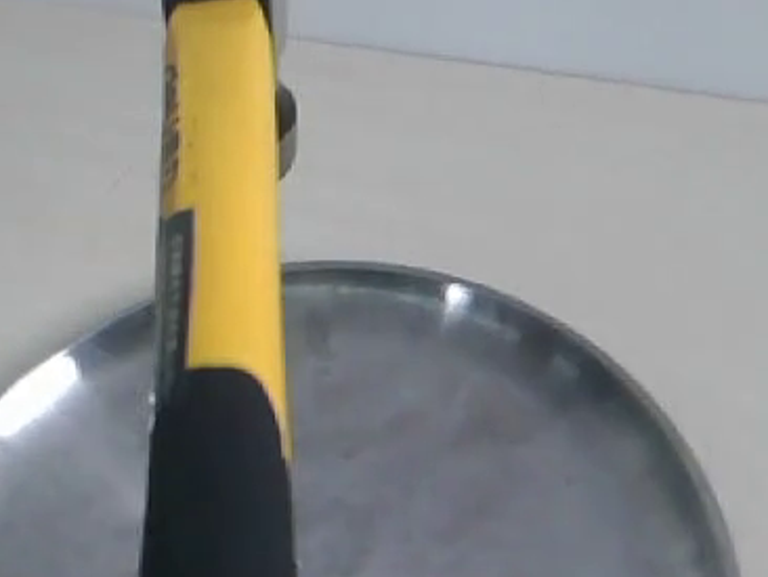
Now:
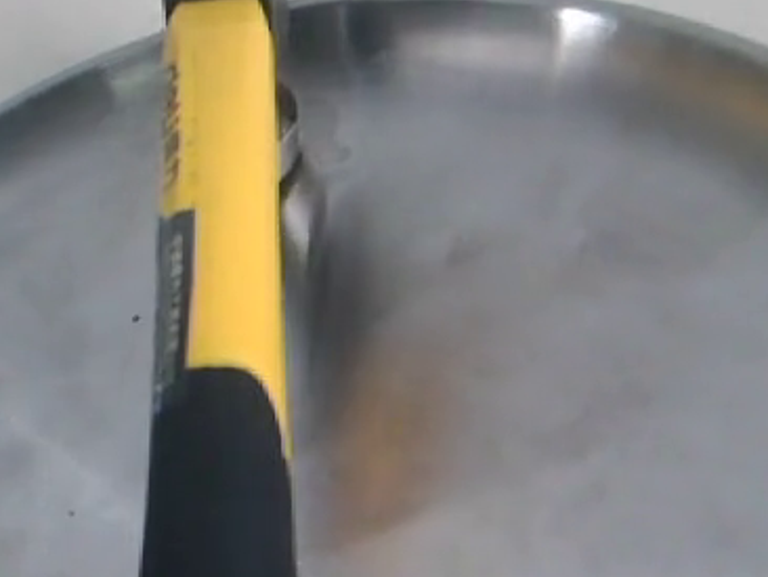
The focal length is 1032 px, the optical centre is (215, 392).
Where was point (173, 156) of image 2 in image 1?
moved
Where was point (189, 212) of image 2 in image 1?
moved
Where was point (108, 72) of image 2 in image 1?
hidden
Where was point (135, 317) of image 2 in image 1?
hidden
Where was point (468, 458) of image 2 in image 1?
[398, 532]
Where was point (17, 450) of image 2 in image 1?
[130, 517]
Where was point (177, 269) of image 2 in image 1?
moved
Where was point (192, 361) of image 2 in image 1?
moved
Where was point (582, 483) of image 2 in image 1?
[458, 548]
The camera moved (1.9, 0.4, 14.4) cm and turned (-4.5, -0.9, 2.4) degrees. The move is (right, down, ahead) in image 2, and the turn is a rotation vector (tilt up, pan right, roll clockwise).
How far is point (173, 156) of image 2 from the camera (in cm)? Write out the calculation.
In image 1: it moved, so can't triangulate
Estimated depth: about 14.8 cm
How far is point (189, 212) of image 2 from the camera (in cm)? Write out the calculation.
In image 1: it moved, so can't triangulate
Estimated depth: about 13.9 cm
